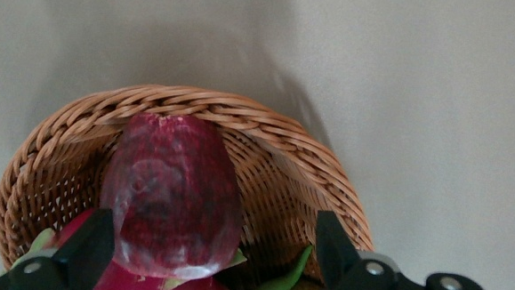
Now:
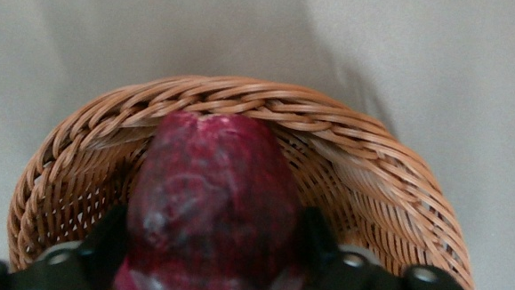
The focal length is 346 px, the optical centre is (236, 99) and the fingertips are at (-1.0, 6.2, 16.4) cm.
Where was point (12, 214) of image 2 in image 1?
out of view
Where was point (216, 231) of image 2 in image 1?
[172, 199]
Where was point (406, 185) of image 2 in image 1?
[320, 171]
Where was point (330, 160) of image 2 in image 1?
[270, 152]
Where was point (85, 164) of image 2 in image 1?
[63, 154]
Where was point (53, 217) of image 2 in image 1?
[35, 200]
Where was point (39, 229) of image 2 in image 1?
[23, 210]
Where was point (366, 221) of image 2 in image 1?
[300, 203]
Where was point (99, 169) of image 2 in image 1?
[74, 159]
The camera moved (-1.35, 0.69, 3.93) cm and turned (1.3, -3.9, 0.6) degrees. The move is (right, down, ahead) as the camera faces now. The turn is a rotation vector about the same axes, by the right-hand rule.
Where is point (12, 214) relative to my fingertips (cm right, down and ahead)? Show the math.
Match in image 1: out of view, so can't triangulate
Depth by eye ~ 15.8 cm
Right of the camera ~ -10.4 cm
Down from the camera ~ 5.3 cm
Offset = (right, down, depth) - fingertips = (-10.4, 5.3, 15.8) - (-1.0, 6.2, 16.4) = (-9.4, -0.9, -0.6) cm
Would the fingertips close on that exact spot? no
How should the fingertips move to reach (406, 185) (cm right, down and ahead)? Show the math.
Match in image 1: (320, 171)
Lens distortion: small
Without the rotation = (320, 171) rotated by (-1.3, 3.9, -0.6) degrees = (347, 180)
Parallax in x = 347 - 406 = -59 px
Pixels from centre = 347 - 236 = 111 px
Depth = (focal length * move right - pixels from centre * move ahead) / parallax = (346 * (-1.35) - 111 * 3.93) / (-59) = (-467.1 - 436.23) / (-59) = -903.33 / (-59) = 15.3 cm
Right of the camera = (x - centre x) * depth / focal length = (406 - 236) * 15.3 / 346 = 7.5 cm
Down from the camera = (y - centre y) * depth / focal length = (185 - 99) * 15.3 / 346 = 3.8 cm
Offset = (right, down, depth) - fingertips = (7.5, 3.8, 15.3) - (-1.0, 6.2, 16.4) = (8.5, -2.4, -1.1) cm
Would the fingertips close on that exact spot? no
